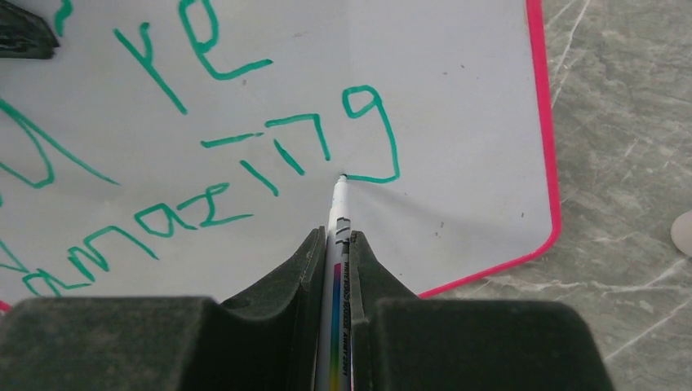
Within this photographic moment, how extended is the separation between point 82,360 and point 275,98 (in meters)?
0.14

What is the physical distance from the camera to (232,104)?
0.528ft

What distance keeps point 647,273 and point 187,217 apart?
30.6cm

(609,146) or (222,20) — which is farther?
(609,146)

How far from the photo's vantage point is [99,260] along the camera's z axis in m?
0.21

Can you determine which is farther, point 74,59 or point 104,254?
point 104,254

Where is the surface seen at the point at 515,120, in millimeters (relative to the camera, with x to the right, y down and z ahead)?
(83, -37, 180)

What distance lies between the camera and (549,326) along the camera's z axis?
32mm

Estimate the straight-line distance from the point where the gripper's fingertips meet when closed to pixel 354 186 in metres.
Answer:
0.05

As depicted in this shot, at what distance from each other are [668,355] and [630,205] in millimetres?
102

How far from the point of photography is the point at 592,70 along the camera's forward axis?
0.30 metres

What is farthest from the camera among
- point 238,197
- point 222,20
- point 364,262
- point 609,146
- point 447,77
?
point 609,146

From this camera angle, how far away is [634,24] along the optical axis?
0.30 metres

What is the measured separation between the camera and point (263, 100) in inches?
6.35

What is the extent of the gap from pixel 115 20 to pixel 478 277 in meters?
0.26

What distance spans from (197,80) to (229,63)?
0.054 ft

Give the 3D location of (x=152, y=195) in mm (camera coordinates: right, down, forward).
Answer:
(-106, 1, 186)

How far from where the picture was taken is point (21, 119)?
0.506 ft

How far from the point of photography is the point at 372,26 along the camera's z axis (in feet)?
0.48

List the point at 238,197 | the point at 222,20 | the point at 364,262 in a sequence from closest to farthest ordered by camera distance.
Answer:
the point at 364,262 < the point at 222,20 < the point at 238,197

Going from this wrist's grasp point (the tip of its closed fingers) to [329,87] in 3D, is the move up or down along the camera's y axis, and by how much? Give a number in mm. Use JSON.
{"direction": "up", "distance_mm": 67}

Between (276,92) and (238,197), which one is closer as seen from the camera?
(276,92)

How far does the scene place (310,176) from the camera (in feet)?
0.62

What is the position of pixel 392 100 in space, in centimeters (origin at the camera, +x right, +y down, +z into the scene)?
(1.9, -4.4, 16.7)

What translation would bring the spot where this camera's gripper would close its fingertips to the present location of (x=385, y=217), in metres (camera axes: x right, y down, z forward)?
(0.026, -0.004, 0.065)

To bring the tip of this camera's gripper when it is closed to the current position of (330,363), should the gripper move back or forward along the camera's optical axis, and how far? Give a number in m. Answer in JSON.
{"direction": "back", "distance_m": 0.060}

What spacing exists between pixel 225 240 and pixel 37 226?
0.321ft
